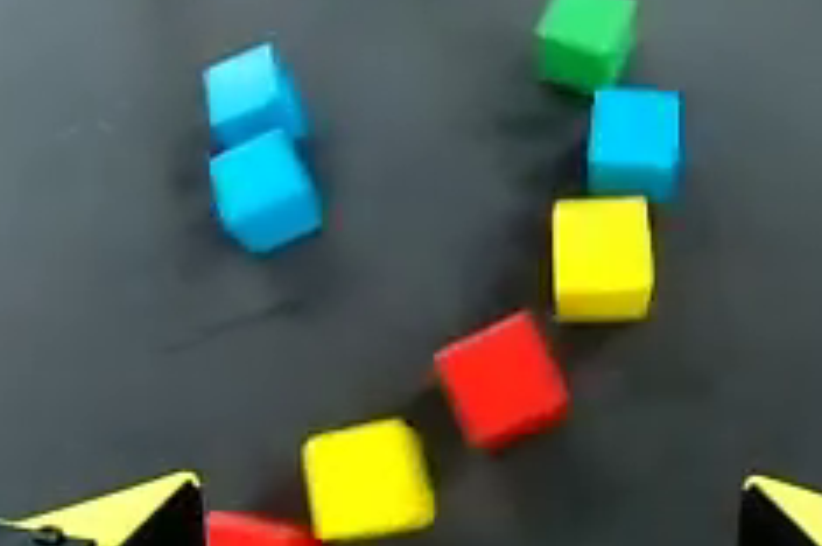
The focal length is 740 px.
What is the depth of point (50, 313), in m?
0.28
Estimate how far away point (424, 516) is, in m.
0.22
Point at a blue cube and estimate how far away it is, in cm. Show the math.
Position in the image: (631, 117)
Opposite edges: (589, 143), (680, 143)
Size in the image = 680 - 589 = 91 px
Actual size ~ 3.1 cm
Distance = focal length * actual size / size in the image = 740 * 3.1 / 91 = 25.2 cm
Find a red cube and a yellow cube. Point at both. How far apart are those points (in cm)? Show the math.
Red cube: pixel (498, 376), depth ~ 21.9 cm
Yellow cube: pixel (599, 236), depth ~ 23.2 cm
Difference in the image plane ~ 5.3 cm
Depth difference = 23.2 - 21.9 = 1.3 cm
Distance = sqrt(difference in the image plane**2 + depth difference**2) = sqrt(5.3**2 + 1.3**2) = 5.5 cm
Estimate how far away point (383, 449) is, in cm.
21.3
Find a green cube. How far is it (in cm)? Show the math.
Position in the image: (585, 36)
Opposite edges: (539, 22), (628, 52)
Size in the image = sqrt((628 - 539)**2 + (52 - 22)**2) = 94 px
Actual size ~ 3.6 cm
Distance = focal length * actual size / size in the image = 740 * 3.6 / 94 = 28.3 cm
